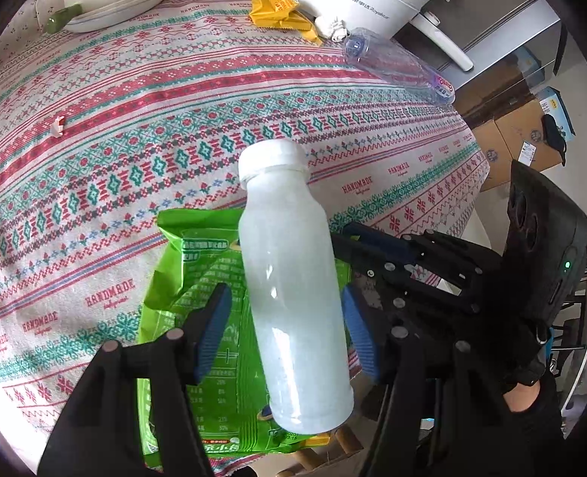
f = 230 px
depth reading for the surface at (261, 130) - 17.0 centimetres.
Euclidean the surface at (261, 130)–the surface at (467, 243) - 19.2 centimetres.
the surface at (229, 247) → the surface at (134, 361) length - 8.1 centimetres.
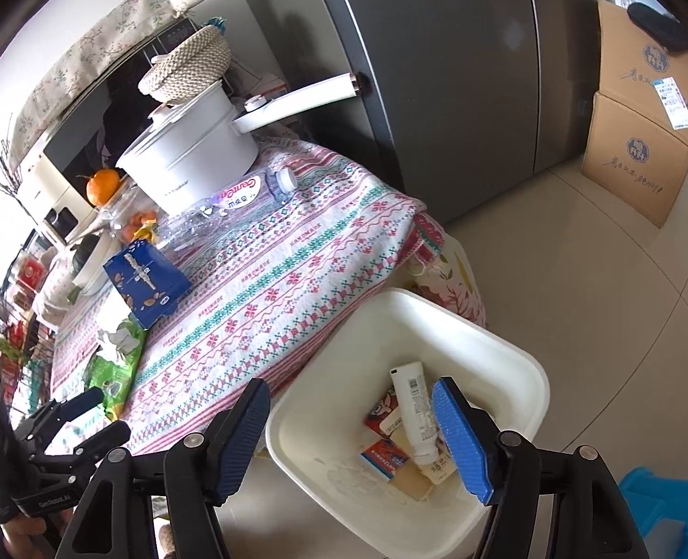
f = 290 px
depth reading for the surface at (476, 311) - 38.2 centimetres.
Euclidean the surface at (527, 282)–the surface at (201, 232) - 60.8 centimetres.
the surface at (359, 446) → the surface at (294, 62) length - 86.4 centimetres.
